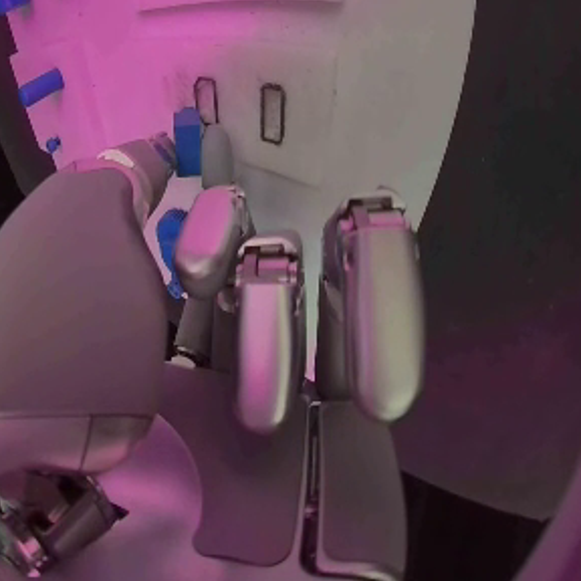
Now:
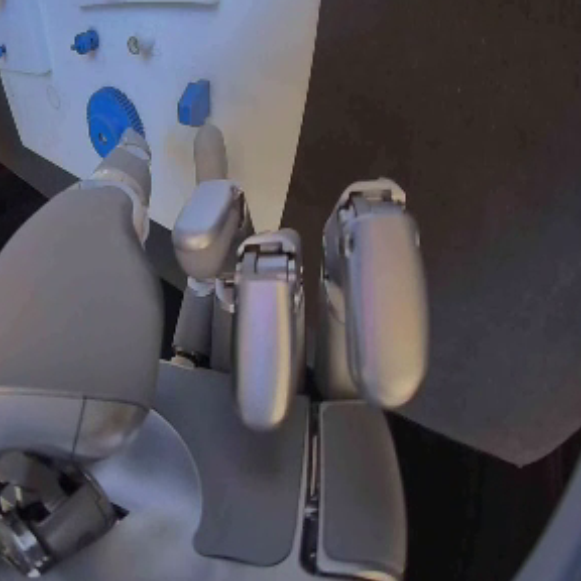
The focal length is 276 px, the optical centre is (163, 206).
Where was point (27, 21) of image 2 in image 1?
[86, 127]
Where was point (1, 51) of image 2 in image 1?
[55, 144]
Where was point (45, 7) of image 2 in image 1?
[107, 117]
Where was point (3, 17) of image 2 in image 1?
[56, 113]
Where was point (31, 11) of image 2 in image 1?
[90, 118]
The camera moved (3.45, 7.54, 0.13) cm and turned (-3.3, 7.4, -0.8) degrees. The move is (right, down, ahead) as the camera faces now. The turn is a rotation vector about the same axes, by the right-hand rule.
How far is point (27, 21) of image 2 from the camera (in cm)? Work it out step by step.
Same point in image 1: (86, 127)
Lens distortion: too large to triangulate
Depth by eye ≈ 23.7 cm
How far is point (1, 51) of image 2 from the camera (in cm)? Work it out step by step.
Same point in image 1: (55, 144)
Lens distortion: too large to triangulate
Depth by eye ≈ 28.1 cm
